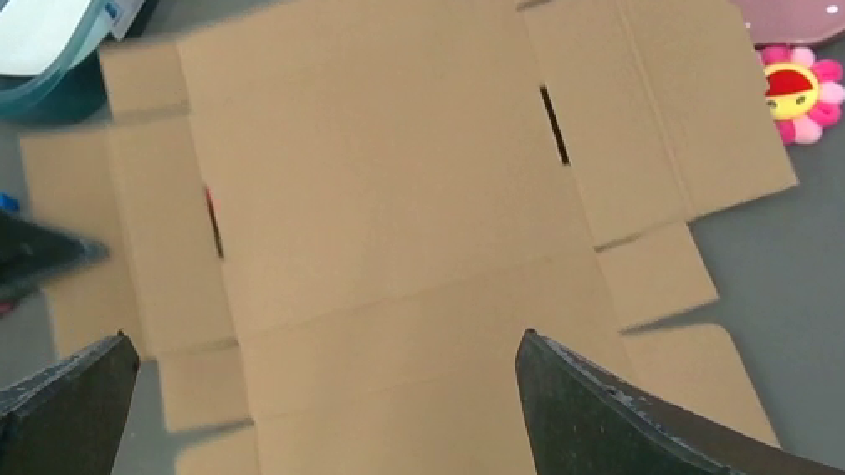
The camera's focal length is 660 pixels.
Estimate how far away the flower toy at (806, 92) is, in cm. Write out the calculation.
True span ≈ 4.7 cm
Opposite edges: (766, 98), (842, 87)
Span in pixels = √((842 - 766)² + (98 - 87)²) = 77 px
Depth = focal length · true span / span in pixels = 660 · 4.7 / 77 = 40.3 cm
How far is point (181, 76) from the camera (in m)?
0.51
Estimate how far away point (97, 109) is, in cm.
71.3
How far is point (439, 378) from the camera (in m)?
0.45
